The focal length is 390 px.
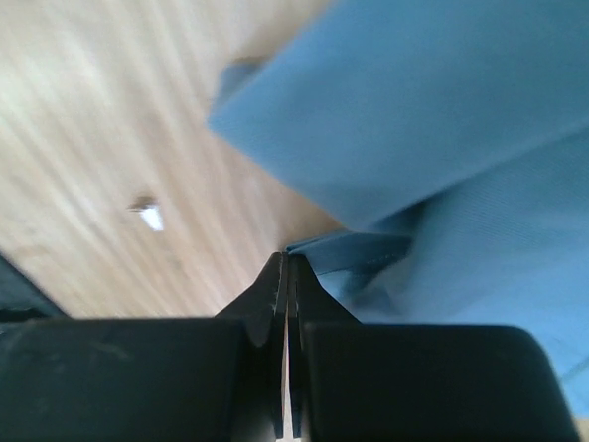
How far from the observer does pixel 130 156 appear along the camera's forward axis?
0.13 m

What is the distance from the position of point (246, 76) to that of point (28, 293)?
0.626 ft

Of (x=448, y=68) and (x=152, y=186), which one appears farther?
(x=152, y=186)

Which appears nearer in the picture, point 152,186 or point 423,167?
point 423,167

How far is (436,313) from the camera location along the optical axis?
0.440 feet

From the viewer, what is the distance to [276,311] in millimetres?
88

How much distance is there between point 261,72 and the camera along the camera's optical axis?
83mm

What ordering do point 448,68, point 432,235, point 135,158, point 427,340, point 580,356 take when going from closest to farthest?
point 427,340 < point 448,68 < point 432,235 < point 135,158 < point 580,356

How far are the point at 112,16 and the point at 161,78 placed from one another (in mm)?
18

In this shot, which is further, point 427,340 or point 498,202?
point 498,202

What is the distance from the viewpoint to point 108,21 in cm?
9.7

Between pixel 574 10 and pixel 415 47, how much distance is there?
2.6 centimetres

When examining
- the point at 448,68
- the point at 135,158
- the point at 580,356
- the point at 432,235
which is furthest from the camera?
the point at 580,356

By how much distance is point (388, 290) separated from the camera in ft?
0.42

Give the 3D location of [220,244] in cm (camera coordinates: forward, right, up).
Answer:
(15.5, -2.9, -0.9)

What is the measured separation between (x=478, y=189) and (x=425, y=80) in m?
0.03

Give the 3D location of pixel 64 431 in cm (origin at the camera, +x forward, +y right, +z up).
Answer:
(2.9, -1.7, -1.6)

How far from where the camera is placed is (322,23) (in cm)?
7.5

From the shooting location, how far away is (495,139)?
0.256 ft

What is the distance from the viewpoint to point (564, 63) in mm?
68

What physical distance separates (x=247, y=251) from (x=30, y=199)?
0.09 meters

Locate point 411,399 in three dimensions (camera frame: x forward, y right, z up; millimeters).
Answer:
(31, 9, -14)
